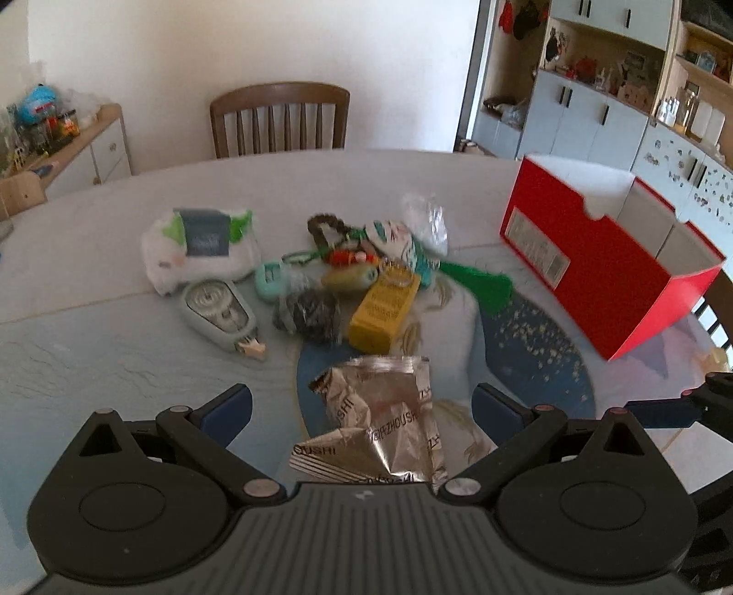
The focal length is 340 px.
Say the depth of the round table at pixel (92, 357). Use cm. Leave out the unit.
22.6
between the green tassel at pixel (481, 282) and the crumpled silver foil packet at pixel (385, 421) which is further from camera
green tassel
Need depth of the point at (378, 420) from the camera. Use cm. Leave out the unit.
17.7
How much farther away does the wooden chair at pixel (281, 94) sit than the open red box at pixel (596, 261), in cm? Leave out the unit.
68.8
Estimate depth: the yellow box at pixel (383, 311). Use cm. Leave out the unit.
25.2
Depth-wise, the dark scrubber at pixel (312, 314) or the point at (357, 418): which comes first?
point at (357, 418)
